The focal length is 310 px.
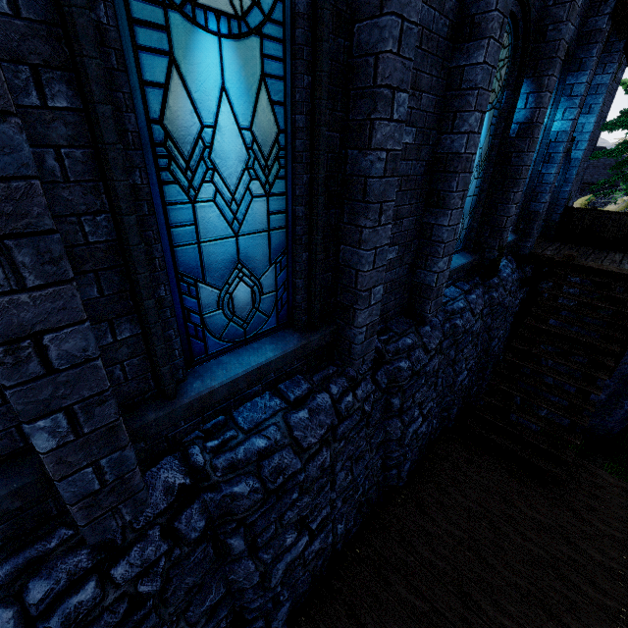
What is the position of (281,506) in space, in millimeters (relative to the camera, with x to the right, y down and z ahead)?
(-360, 2110, 3436)

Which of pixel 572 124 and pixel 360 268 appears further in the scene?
pixel 572 124

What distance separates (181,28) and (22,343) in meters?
2.10

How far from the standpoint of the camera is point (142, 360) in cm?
249

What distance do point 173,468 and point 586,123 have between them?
13.8m

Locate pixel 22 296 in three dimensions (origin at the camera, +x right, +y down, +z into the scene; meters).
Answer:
(-1.40, -0.08, 1.51)

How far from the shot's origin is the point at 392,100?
113 inches

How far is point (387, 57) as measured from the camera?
2.66 meters

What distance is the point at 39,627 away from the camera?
209 cm

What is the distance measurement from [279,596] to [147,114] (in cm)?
512

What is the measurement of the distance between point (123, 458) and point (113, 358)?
71cm

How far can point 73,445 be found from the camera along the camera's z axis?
1.92 m

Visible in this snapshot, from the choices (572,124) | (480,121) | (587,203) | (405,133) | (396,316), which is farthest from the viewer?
(587,203)

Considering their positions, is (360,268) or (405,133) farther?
(405,133)

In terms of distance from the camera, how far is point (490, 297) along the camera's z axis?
748 cm

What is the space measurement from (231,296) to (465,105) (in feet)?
12.7

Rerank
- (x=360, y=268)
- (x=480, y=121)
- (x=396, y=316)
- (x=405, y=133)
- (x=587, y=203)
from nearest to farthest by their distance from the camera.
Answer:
(x=360, y=268), (x=405, y=133), (x=480, y=121), (x=396, y=316), (x=587, y=203)

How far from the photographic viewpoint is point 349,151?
3178 millimetres

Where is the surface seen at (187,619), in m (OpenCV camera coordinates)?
(-1.23, 2.99, 3.07)

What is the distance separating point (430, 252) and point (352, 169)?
2.35 m

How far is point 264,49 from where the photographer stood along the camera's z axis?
2.40m

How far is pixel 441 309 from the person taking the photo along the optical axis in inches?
243

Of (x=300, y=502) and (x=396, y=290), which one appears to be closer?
(x=300, y=502)
